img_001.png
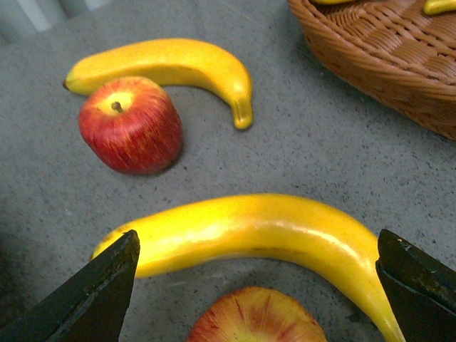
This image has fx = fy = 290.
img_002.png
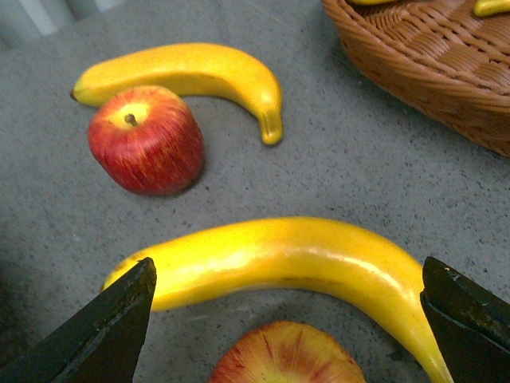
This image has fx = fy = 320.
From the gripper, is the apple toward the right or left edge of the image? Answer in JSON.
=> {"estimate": "left"}
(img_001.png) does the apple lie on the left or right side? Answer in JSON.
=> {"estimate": "left"}
